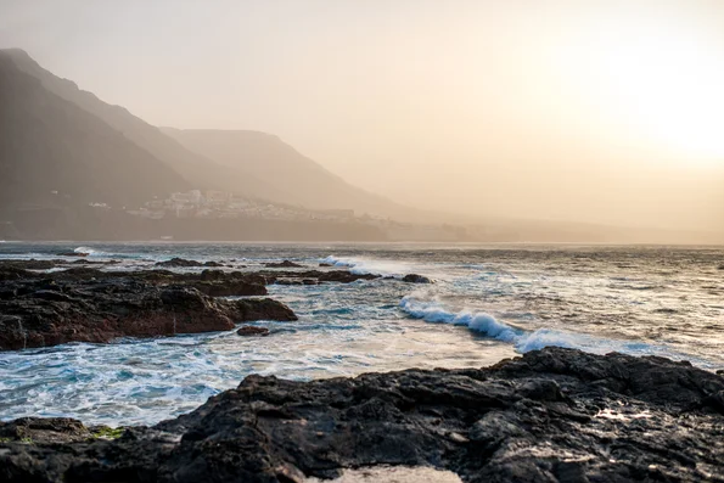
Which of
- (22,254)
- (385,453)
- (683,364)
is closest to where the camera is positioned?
(385,453)

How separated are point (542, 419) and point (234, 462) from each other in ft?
10.5

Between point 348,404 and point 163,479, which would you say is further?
point 348,404

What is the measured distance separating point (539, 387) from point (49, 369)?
10095mm

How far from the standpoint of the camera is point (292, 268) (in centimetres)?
4853

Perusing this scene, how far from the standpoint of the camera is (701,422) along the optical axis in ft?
18.1

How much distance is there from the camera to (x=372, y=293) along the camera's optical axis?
2825 cm

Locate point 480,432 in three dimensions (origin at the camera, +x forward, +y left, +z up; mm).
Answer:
(5023, -1168, -1891)

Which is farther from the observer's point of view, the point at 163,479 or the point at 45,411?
the point at 45,411

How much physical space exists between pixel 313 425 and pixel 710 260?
89049 millimetres

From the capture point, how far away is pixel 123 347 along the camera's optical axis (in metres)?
13.5

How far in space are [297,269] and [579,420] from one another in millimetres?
41948

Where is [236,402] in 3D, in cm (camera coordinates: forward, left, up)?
(516, 127, -163)

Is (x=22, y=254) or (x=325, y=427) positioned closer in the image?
(x=325, y=427)

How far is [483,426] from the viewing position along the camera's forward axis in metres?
5.13

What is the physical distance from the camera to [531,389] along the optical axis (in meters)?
6.05

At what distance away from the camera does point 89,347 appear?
13.3 metres

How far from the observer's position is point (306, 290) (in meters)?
30.2

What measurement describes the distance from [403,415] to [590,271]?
4879cm

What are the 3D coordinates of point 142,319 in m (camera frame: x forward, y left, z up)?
(15.53, 6.70, -2.39)

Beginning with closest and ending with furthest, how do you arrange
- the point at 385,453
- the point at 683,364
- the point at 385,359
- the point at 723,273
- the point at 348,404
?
the point at 385,453, the point at 348,404, the point at 683,364, the point at 385,359, the point at 723,273

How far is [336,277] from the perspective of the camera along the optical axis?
36.3m

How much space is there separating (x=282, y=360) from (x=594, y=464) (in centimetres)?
820
